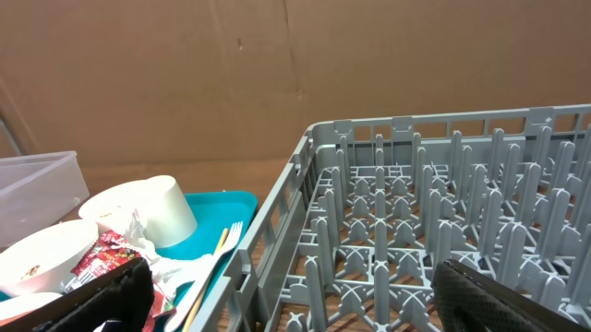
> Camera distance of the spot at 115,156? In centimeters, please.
Looks like 75.6cm.
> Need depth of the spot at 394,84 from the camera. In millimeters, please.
The depth is 547mm.
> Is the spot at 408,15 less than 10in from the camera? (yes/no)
no
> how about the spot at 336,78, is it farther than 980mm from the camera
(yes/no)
no
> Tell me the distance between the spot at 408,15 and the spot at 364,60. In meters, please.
About 0.099m, straight-line.
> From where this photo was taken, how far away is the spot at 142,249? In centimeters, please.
It's 36.4cm away.
